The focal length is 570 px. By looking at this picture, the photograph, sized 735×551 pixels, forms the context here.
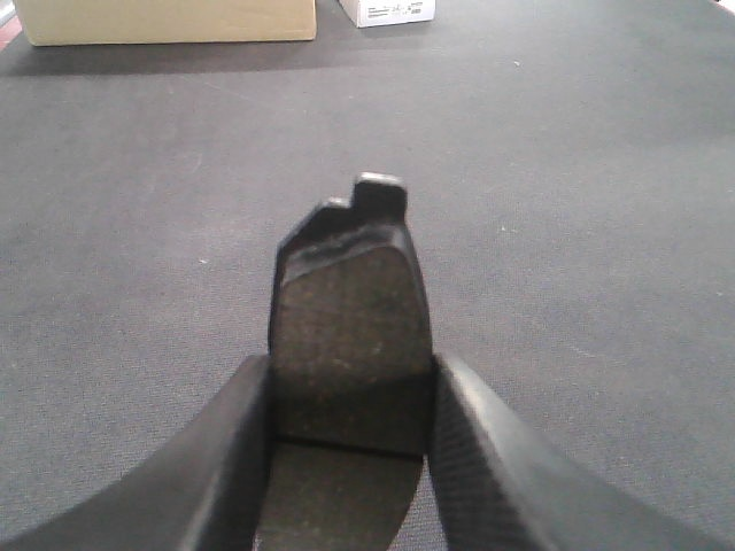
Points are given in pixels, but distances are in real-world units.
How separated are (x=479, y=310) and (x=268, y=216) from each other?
8.82 inches

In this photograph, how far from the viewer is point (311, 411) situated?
0.117 m

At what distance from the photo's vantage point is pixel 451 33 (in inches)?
37.28

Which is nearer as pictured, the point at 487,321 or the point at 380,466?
the point at 380,466

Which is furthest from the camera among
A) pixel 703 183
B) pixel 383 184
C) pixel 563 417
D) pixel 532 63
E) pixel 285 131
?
pixel 532 63

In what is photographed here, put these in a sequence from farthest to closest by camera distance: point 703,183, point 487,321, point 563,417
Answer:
point 703,183 > point 487,321 > point 563,417

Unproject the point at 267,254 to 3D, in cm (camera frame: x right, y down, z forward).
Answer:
(-7.7, 0.4, 50.6)

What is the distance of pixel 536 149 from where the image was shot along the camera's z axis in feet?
2.123

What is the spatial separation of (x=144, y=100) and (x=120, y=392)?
1.598 feet

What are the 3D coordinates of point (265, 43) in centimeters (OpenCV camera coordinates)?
(-14.2, -33.7, 92.6)

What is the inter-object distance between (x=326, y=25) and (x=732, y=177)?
665 millimetres

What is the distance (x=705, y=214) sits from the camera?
0.546 m

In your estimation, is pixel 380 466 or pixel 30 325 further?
pixel 30 325

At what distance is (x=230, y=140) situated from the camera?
0.673 metres

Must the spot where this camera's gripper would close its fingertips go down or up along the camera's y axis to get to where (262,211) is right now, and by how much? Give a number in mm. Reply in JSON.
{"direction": "up", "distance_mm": 68}

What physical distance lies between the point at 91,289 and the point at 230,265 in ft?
0.373

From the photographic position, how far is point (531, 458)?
0.257ft

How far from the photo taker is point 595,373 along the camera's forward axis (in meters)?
0.401

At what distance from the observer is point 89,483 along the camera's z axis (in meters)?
0.344

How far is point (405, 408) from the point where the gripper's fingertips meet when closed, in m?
0.011

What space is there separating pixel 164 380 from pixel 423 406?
0.324m

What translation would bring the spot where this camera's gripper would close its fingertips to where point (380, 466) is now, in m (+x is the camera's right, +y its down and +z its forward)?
(0.006, 0.017, 0.003)

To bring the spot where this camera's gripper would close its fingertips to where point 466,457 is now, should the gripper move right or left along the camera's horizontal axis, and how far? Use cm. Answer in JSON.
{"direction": "right", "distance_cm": 1.8}

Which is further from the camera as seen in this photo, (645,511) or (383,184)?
(383,184)

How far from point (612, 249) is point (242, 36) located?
671 millimetres

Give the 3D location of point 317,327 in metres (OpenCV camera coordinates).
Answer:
(-0.007, 0.016, 0.113)

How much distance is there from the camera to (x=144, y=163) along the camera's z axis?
0.632 metres
